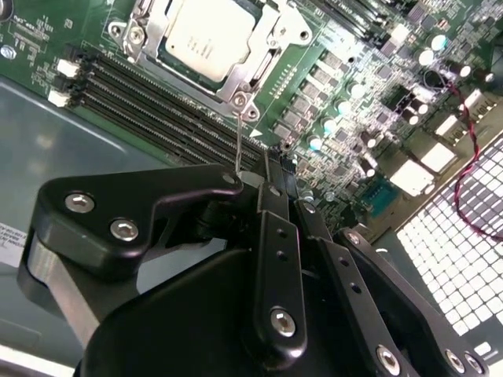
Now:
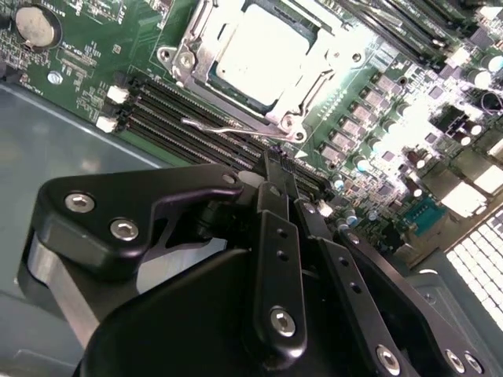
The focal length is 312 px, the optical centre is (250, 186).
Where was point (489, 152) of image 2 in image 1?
[436, 132]
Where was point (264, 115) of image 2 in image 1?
[215, 93]
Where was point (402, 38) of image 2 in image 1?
[347, 15]
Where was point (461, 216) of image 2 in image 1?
[411, 195]
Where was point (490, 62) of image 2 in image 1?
[432, 41]
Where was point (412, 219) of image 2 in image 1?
[368, 201]
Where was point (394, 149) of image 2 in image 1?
[347, 129]
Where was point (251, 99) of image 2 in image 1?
[202, 76]
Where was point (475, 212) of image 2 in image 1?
[424, 191]
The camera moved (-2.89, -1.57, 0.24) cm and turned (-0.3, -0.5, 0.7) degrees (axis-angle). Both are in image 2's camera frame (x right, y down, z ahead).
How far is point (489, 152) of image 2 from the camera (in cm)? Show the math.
Same point in image 1: (436, 132)
Lens distortion: small
Without the rotation = (436, 132) rotated by (0.3, 0.5, -0.7) degrees = (439, 128)
Shift in x = 439 - 489 = -50 px
Pixels from centre = 439 - 250 = 189 px
Depth = (focal length · move right - pixels from centre · move ahead) / shift = (312 · (-2.89) - 189 · 0.24) / (-50) = (-901.68 - 45.36) / (-50) = -947.04 / (-50) = 18.9 cm
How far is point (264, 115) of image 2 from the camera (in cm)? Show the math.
Same point in image 1: (215, 93)
Lens distortion: small
Without the rotation = (215, 93) rotated by (0.3, 0.5, -0.7) degrees = (217, 92)
Shift in x = 217 - 264 = -47 px
Pixels from centre = 217 - 250 = -33 px
Depth = (focal length · move right - pixels from centre · move ahead) / shift = (312 · (-2.89) - (-33) · 0.24) / (-47) = (-901.68 - (-7.92)) / (-47) = -893.76 / (-47) = 19.0 cm
